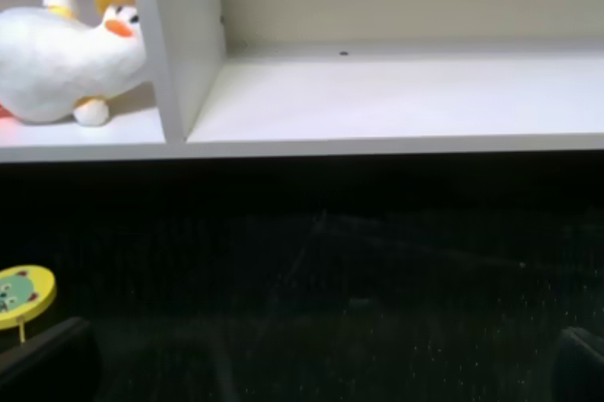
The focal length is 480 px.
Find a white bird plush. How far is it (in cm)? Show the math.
Position in the image: (60, 64)
Edges: (27, 7), (30, 120)
Size in pixels = √((30 - 27)² + (120 - 7)²) = 113 px
True size ≈ 7.5 cm
Distance from the camera = focal length × true size / size in pixels = 480 × 7.5 / 113 = 31.9 cm
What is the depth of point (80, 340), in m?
0.089
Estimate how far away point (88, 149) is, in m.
0.308
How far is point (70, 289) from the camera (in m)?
0.319
